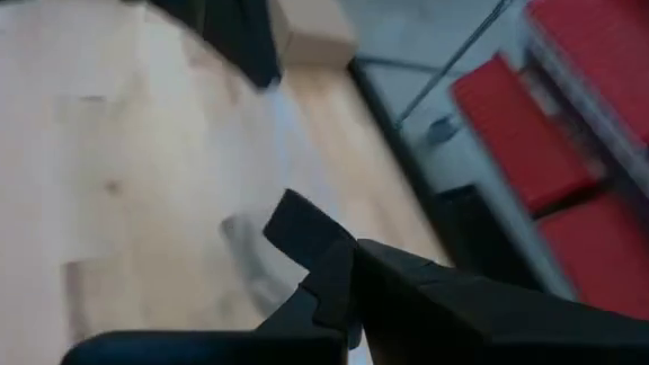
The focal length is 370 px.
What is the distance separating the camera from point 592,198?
109.4 centimetres

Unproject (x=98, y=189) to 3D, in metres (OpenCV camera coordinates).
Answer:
(-0.179, 0.006, 0.282)

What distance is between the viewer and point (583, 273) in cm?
104.2

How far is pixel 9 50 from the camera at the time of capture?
0.312 meters

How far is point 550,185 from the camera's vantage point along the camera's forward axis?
1.140 meters

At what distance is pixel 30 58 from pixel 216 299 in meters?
0.271

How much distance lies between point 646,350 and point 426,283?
0.111 feet

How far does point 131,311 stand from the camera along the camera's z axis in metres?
0.247

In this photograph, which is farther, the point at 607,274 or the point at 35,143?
the point at 607,274

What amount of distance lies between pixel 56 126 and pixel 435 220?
15.29 inches

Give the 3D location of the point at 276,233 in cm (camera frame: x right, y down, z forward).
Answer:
(-1.8, 1.9, 13.5)

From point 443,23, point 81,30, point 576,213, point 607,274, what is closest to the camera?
point 81,30

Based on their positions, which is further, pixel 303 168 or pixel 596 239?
pixel 596 239

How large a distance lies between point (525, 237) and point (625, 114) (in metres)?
0.421

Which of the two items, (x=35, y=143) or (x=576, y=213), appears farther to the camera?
(x=576, y=213)

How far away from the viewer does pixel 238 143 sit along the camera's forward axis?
371mm

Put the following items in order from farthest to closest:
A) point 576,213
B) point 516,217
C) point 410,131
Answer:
point 410,131 > point 516,217 > point 576,213

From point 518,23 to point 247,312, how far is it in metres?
1.238

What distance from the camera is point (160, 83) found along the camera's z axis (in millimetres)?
366

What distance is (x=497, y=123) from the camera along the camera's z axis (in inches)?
49.57

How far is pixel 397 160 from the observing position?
47.0 centimetres

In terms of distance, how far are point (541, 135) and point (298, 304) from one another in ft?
4.341

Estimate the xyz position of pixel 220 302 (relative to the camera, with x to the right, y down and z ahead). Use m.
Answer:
(-0.081, 0.093, 0.278)
